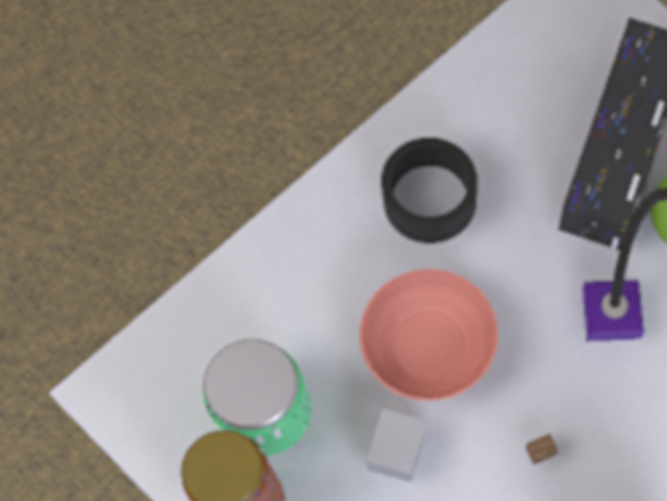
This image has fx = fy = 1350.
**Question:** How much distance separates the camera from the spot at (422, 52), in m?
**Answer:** 2.51 m

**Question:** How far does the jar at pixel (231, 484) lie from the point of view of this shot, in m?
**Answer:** 1.15 m

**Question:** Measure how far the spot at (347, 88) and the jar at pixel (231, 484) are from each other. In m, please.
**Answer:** 1.43 m

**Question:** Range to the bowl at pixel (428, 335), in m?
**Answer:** 1.34 m

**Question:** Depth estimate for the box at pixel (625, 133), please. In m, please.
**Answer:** 1.33 m

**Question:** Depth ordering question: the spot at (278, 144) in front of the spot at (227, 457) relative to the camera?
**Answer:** Nope

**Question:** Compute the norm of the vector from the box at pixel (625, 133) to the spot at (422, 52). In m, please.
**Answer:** 1.21 m

